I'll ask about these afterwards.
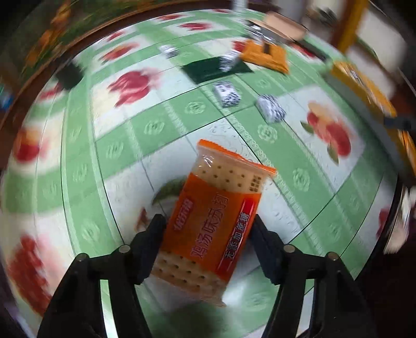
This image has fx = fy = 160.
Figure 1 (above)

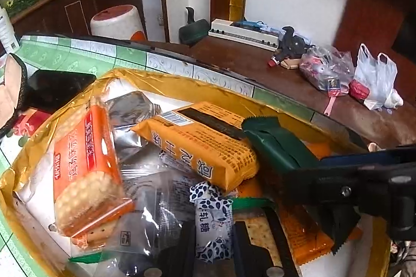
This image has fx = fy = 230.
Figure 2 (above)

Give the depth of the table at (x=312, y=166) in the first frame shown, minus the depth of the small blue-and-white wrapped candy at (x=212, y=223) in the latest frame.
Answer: 0.9 inches
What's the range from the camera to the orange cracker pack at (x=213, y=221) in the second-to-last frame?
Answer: ~4.1 inches
